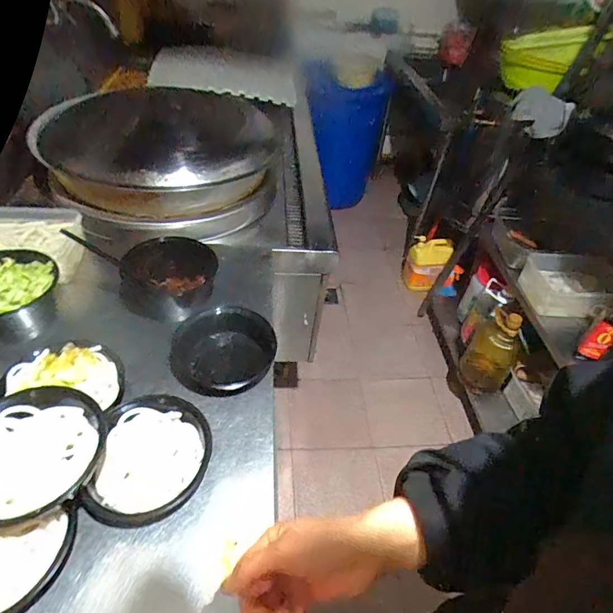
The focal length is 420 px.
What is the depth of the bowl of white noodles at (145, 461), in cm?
58.1
